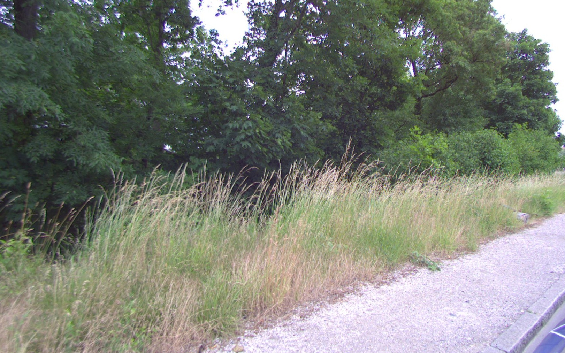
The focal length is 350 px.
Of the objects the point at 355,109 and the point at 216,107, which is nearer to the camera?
the point at 216,107

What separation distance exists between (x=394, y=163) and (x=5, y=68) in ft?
27.3

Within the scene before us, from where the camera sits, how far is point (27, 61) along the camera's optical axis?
495 centimetres

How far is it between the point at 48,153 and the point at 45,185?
2.55 ft

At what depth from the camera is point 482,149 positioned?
39.0ft

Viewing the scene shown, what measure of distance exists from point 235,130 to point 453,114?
604 inches

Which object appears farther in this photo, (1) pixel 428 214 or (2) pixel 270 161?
(2) pixel 270 161

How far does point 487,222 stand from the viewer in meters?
6.74

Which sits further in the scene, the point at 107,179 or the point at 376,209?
the point at 107,179

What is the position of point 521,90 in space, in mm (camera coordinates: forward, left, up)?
(21879, -15301, 5307)

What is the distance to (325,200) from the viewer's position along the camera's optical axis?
5.83 metres

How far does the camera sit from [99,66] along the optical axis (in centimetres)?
670

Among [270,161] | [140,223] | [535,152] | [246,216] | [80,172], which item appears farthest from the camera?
[535,152]

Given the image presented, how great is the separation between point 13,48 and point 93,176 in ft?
9.20

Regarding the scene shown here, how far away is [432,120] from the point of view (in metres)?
18.6

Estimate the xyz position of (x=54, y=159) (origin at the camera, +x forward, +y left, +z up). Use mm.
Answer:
(7234, 4759, 349)

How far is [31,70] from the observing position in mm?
5018

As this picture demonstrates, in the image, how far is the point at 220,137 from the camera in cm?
834

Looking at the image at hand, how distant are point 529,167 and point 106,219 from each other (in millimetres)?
18439

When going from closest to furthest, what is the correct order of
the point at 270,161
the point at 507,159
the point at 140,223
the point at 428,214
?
the point at 428,214
the point at 140,223
the point at 270,161
the point at 507,159

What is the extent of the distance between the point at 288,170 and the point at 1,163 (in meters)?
6.30

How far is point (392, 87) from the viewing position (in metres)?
12.7

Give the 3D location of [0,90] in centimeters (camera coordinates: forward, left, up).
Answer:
(451, 370, 109)
